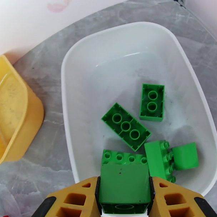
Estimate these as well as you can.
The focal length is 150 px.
### In gripper terms, how much left/right and up/down until the tool tip points at the shallow white plastic tray at (64, 92)? (in inches)
left by 3.0 in, up by 0.9 in

### From the tips of the fingers, how far is it to the small green studded plastic brick at (124, 184)? (in inches)
0.5 in

### What forward distance along the gripper's pointing direction separates the fingertips from the shallow white plastic tray at (64, 92)? (in inches)
4.3 in

